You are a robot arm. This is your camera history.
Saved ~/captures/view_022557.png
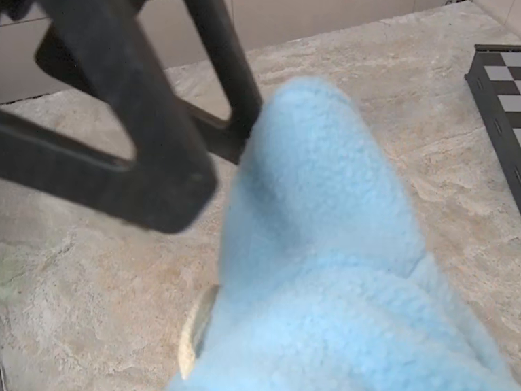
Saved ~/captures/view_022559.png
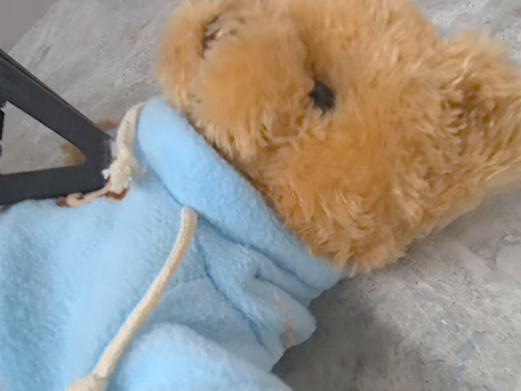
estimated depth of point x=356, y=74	167 mm.
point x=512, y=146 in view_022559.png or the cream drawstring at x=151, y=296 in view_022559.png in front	The cream drawstring at x=151, y=296 in view_022559.png.
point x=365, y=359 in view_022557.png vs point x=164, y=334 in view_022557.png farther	Point x=164, y=334 in view_022557.png.
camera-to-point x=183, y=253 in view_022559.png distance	149 mm.
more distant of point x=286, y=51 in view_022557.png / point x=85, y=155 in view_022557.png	Point x=286, y=51 in view_022557.png.
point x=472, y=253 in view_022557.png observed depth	416 mm.
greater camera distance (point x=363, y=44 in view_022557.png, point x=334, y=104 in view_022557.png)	Point x=363, y=44 in view_022557.png.
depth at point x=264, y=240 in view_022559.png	158 mm.
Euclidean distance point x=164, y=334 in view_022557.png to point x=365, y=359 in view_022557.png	312 mm.
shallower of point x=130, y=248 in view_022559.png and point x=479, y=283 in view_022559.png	Point x=130, y=248 in view_022559.png.
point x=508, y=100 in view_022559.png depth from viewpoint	163 mm.
